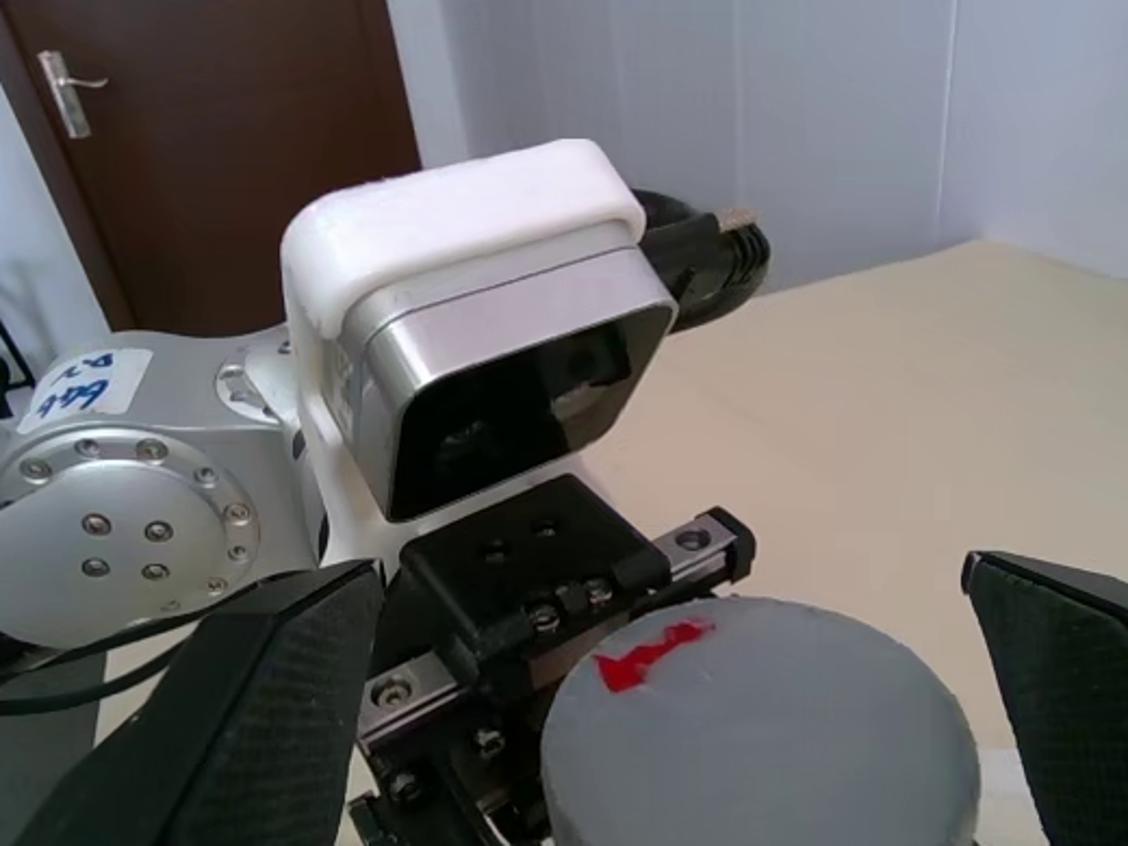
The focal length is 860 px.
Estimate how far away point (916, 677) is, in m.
0.10
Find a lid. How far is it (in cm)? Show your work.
Position in the image: (764, 768)
Edges: (543, 784), (977, 784)
Apparent size = 977 - 543 = 434 px
Physical size ~ 4.4 cm
Depth = focal length * physical size / apparent size = 860 * 4.4 / 434 = 8.7 cm
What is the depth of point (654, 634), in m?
0.11
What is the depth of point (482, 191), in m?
0.10
